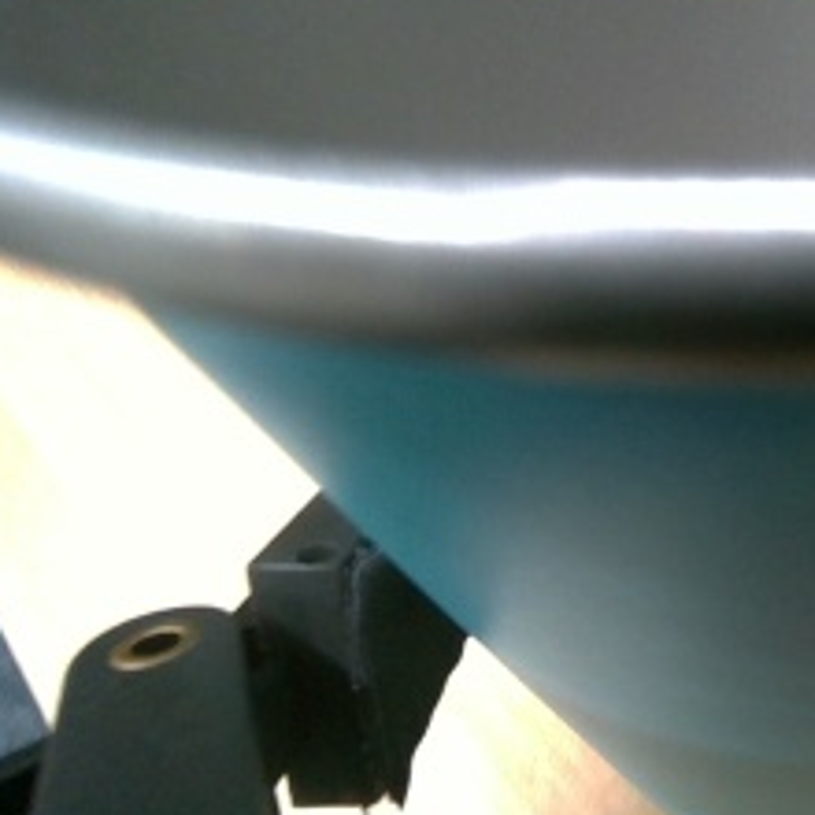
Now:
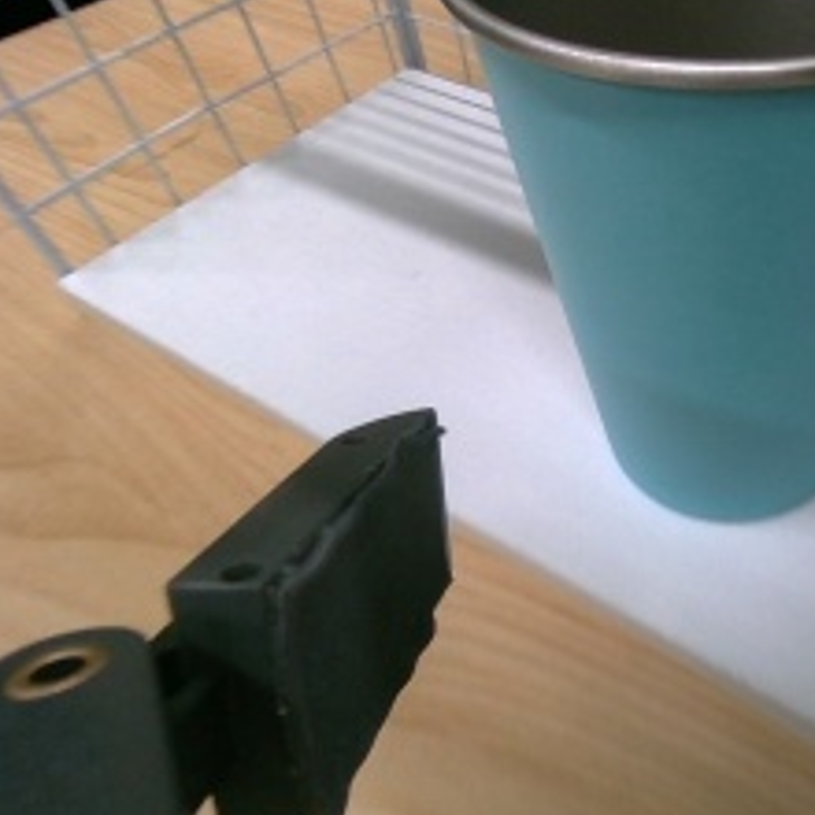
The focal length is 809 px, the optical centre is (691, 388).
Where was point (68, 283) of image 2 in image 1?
out of view
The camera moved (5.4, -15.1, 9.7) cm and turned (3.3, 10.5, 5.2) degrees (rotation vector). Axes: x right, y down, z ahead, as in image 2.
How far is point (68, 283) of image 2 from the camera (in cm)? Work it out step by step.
In image 1: out of view, so can't triangulate
Depth by eye ≈ 25.2 cm
